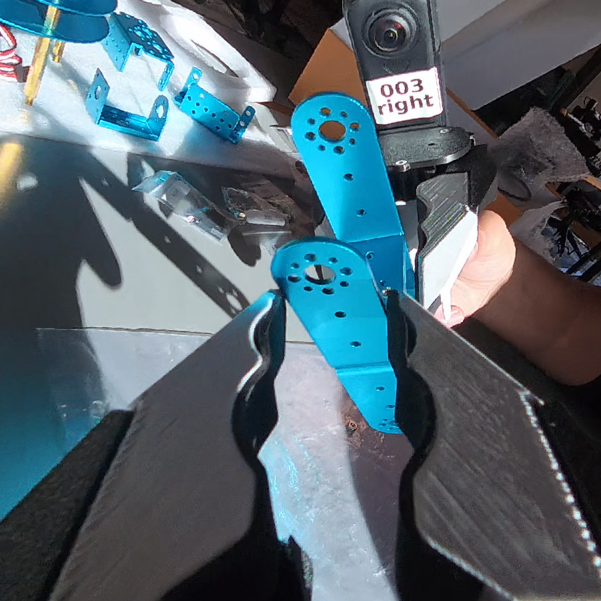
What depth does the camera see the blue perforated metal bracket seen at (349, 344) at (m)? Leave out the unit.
0.149
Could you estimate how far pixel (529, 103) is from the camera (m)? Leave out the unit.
2.245
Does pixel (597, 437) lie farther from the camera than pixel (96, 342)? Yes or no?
yes
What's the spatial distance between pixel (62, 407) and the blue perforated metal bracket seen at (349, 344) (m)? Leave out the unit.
0.127
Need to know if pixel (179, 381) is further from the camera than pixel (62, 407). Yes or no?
no
